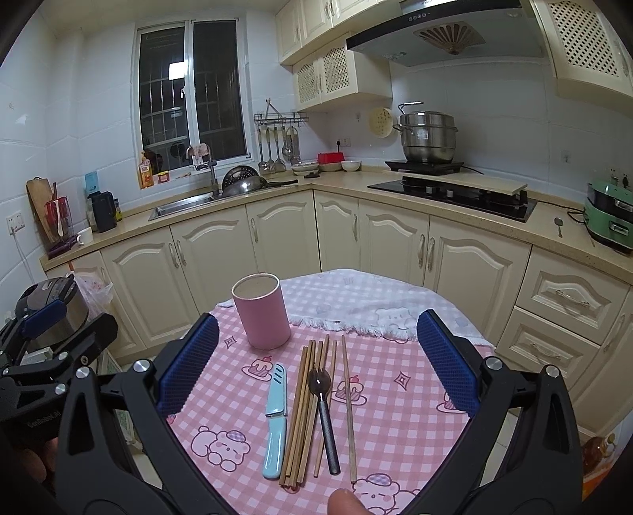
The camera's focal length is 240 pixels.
is the point at [195, 352] closer than 200 mm to the camera
Return a boolean. -> true
Which is further off, the point at [442, 142] or the point at [489, 261]? Tell me briefly. -> I think the point at [442, 142].
Please report the distance between the lens and the point at [396, 215]. No need to be exact. Tell me briefly. -> Close to 985 mm.
Ranking the point at [297, 109] and the point at [268, 252] by distance from the camera, which comes out farther? Tell me briefly. -> The point at [297, 109] is farther.
How far is the point at [226, 81] from where the picture was taken? No need to be exact. Tell me briefly. -> It's 1517 mm away.
